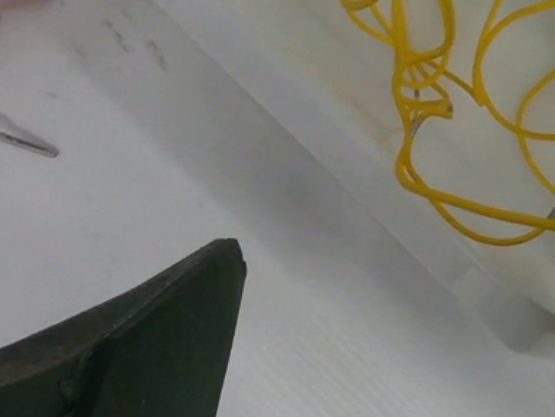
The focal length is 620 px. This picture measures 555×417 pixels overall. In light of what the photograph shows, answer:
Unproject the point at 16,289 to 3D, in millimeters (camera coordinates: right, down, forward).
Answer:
(-96, 30, 263)

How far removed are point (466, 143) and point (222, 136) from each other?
0.084 m

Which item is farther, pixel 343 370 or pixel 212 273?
pixel 343 370

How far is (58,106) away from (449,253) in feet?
0.516

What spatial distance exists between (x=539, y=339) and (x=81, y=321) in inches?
4.15

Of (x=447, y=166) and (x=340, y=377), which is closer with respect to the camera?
(x=447, y=166)

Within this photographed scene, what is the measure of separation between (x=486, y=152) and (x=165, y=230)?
0.118 metres

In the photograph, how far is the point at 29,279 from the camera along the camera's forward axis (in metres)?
0.260

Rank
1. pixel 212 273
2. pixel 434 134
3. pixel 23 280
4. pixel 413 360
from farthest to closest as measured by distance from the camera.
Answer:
1. pixel 23 280
2. pixel 413 360
3. pixel 434 134
4. pixel 212 273

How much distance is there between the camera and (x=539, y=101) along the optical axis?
180 millimetres

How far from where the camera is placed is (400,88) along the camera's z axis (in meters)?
0.191

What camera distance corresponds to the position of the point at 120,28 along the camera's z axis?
225mm

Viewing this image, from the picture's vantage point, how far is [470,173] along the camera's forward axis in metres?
0.192

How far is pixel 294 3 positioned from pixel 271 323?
0.112 m

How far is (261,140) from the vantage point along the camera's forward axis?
217mm

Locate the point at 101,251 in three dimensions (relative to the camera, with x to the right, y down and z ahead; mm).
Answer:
(-62, 15, 247)

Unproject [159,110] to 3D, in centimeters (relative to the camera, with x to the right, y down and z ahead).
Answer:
(-3.9, -3.4, 22.7)

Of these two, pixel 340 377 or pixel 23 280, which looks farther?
pixel 23 280

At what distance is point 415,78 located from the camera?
191mm

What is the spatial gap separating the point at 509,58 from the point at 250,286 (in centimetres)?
12.0

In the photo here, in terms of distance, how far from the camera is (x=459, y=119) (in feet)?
0.622

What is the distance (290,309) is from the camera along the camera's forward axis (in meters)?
0.228

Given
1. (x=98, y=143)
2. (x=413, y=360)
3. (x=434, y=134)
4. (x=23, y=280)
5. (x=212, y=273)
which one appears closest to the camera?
(x=212, y=273)
